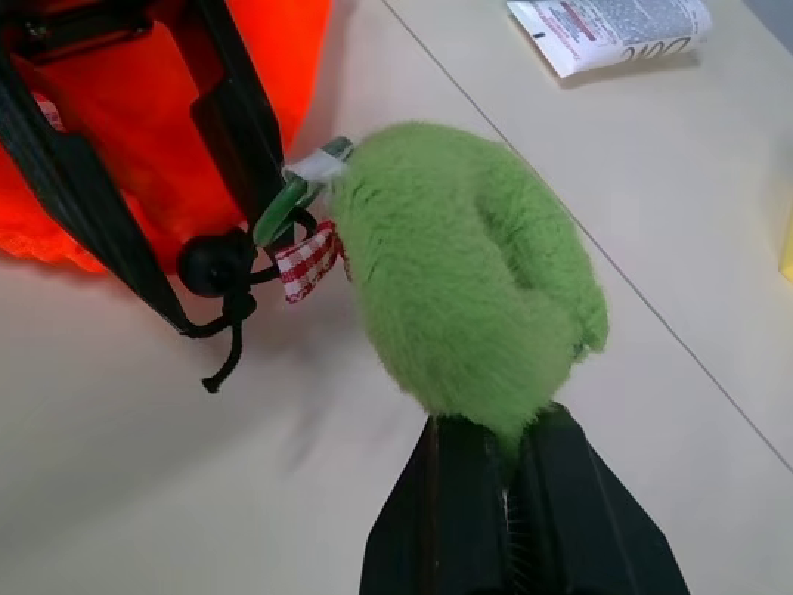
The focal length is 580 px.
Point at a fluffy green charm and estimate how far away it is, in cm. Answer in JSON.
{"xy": [480, 296], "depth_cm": 7.9}
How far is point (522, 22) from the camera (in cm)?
36.0
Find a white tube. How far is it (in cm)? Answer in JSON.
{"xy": [581, 36], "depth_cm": 34.5}
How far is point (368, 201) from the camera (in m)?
0.084
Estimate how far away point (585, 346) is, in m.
0.100
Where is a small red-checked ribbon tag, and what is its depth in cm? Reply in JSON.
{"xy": [306, 262], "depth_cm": 13.7}
